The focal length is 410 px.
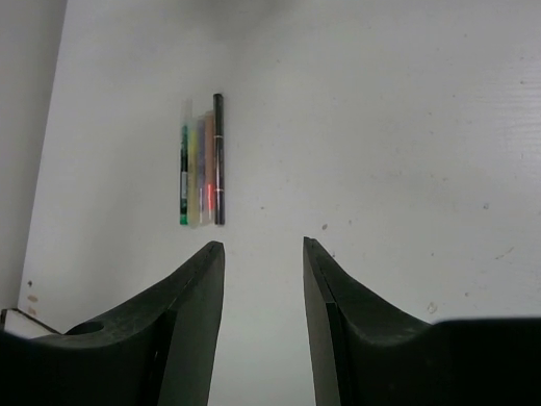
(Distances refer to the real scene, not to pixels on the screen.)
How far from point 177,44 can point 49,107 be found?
0.307m

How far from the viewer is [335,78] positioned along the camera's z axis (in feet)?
1.205

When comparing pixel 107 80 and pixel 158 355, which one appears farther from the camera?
pixel 107 80

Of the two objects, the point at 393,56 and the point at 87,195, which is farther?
the point at 87,195

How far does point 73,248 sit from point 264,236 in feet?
1.115

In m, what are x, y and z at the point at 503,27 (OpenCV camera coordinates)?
(0.169, -0.127, 0.291)

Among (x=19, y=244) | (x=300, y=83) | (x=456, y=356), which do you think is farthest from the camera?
(x=19, y=244)

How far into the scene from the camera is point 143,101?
0.527 m

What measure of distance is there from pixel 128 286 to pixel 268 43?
0.330 metres

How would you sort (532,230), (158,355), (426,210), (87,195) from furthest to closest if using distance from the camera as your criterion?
(87,195) → (426,210) → (532,230) → (158,355)

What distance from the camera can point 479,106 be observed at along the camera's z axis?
295 mm

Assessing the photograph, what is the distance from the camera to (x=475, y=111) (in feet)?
0.973

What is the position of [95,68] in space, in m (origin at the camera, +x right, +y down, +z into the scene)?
(-0.259, -0.199, 0.604)

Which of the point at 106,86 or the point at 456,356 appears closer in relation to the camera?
the point at 456,356

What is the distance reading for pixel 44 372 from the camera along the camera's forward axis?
0.042 m

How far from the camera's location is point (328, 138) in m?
0.365

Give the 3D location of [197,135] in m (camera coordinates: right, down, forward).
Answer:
(-0.080, -0.074, 0.452)

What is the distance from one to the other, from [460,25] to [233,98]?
226 mm

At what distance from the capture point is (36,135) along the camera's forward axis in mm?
703

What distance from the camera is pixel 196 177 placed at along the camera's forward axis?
447 millimetres

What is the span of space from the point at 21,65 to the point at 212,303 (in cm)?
72.8

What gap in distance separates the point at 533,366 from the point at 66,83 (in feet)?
2.413

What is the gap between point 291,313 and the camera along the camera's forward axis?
0.370 metres
